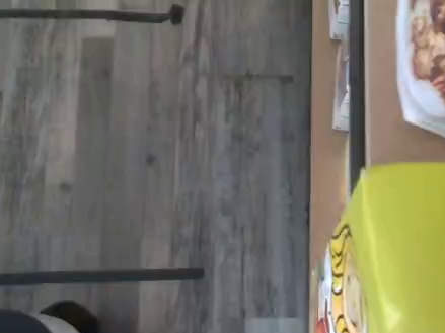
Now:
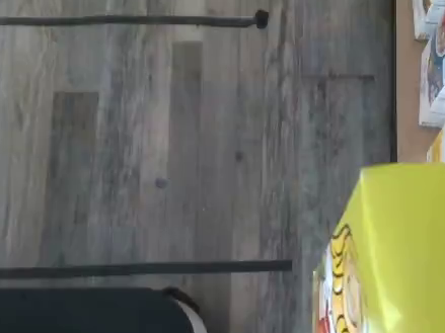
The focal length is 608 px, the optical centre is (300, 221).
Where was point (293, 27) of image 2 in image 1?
[210, 24]
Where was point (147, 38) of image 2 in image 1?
[55, 34]
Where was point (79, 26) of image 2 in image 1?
out of view
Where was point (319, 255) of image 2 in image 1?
[233, 263]
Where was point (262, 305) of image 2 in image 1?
[171, 315]
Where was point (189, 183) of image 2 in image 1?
[96, 188]
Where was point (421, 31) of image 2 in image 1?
[334, 31]
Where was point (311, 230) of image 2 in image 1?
[225, 236]
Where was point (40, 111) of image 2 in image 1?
out of view
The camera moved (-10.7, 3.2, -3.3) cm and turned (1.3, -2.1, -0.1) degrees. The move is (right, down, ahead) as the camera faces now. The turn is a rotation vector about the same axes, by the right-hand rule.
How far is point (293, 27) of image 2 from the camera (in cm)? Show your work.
Same point in image 1: (210, 24)
Lens distortion: small
With the camera's turn undone = (210, 24) rotated by (-1.3, 2.1, 0.1) degrees = (234, 40)
Disparity in x = 234 − 293 = -59 px
Pixels from centre = 234 − 300 = -66 px
Depth = (focal length × move right − pixels from centre × move ahead) / disparity = (608 × (-10.7) − (-66) × (-3.3)) / (-59) = (-6505.6 − 217.8) / (-59) = -6723.4 / (-59) = 114.0 cm
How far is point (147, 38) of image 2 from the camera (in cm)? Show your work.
Same point in image 1: (55, 34)
Lens distortion: small
With the camera's turn undone = (55, 34) rotated by (-1.3, 2.1, 0.1) degrees = (82, 51)
Disparity in x = 82 − 147 = -65 px
Pixels from centre = 82 − 300 = -218 px
Depth = (focal length × move right − pixels from centre × move ahead) / disparity = (608 × (-10.7) − (-218) × (-3.3)) / (-65) = (-6505.6 − 719.4) / (-65) = -7225 / (-65) = 111.2 cm
